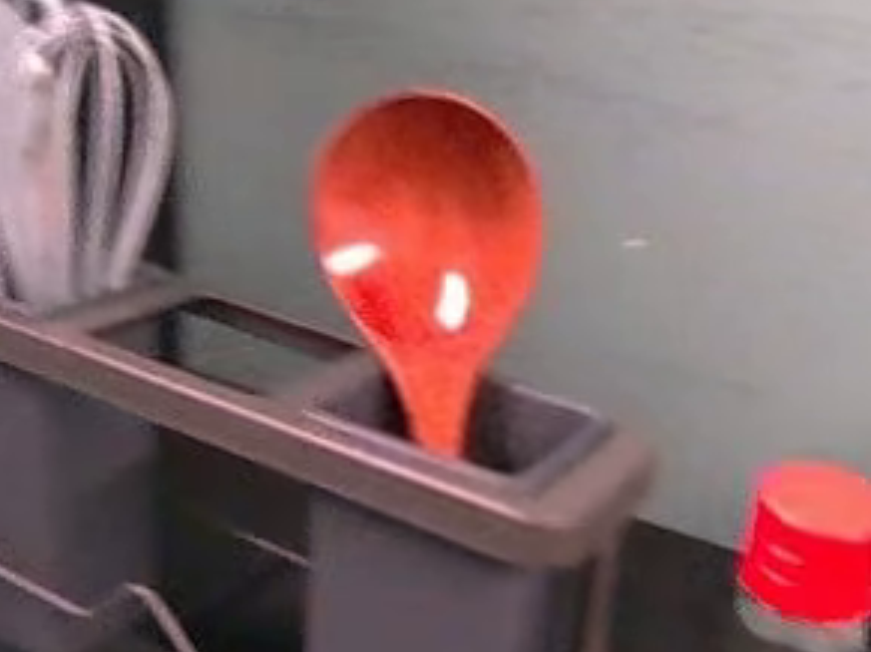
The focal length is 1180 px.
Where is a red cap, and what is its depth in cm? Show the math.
Pixel: (824, 524)
Endpoints: (798, 621), (837, 467)
Size in pixels = √((837 − 798)² + (621 − 467)²) = 159 px
True size ≈ 3.5 cm
Depth = focal length × true size / size in pixels = 1180 × 3.5 / 159 = 26.0 cm
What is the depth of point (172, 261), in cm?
105.5
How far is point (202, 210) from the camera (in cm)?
104.1
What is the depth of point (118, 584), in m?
0.38
